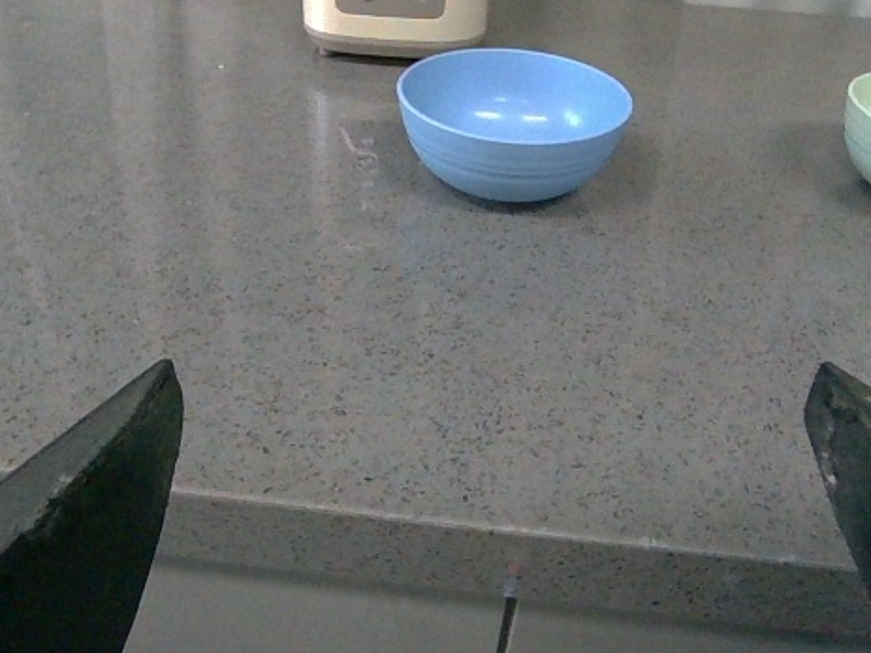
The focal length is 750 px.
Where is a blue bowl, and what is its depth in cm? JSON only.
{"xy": [512, 125], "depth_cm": 49.2}
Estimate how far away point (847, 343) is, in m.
0.334
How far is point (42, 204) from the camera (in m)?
0.415
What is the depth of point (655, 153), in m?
0.492
